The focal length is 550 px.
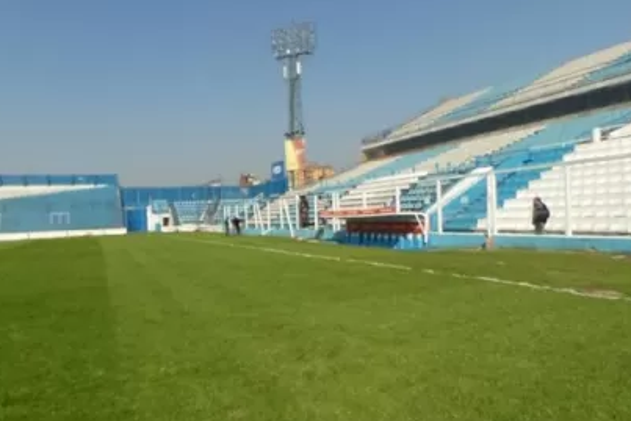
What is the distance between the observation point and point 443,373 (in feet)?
10.2

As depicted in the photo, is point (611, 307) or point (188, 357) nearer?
point (188, 357)

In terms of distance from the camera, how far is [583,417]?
2.39 meters

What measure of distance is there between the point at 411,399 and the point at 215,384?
112 cm

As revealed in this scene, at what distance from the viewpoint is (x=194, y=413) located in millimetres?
2634

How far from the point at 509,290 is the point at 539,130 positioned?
22.9 meters

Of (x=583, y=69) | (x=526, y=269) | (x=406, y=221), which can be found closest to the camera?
(x=526, y=269)

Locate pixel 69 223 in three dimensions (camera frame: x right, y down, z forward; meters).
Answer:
(-22.31, 1.16, 49.36)

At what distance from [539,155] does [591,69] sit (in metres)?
13.7

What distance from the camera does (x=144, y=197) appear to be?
55734 millimetres

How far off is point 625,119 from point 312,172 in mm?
31997

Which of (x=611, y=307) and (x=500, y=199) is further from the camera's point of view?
(x=500, y=199)

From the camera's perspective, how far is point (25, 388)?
3.14 meters

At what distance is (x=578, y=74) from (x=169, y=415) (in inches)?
1271

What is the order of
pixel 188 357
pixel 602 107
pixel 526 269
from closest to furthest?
pixel 188 357
pixel 526 269
pixel 602 107

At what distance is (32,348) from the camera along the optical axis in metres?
4.15

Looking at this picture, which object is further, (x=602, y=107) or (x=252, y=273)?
(x=602, y=107)

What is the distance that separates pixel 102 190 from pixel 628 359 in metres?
53.8

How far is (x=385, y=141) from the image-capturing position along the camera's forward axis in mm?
44379

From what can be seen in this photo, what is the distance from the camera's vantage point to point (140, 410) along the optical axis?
2.71m

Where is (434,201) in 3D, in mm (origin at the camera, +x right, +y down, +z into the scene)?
(4087, -308, 19067)

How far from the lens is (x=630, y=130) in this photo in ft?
54.0

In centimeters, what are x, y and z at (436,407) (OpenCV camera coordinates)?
(57, 94, 259)
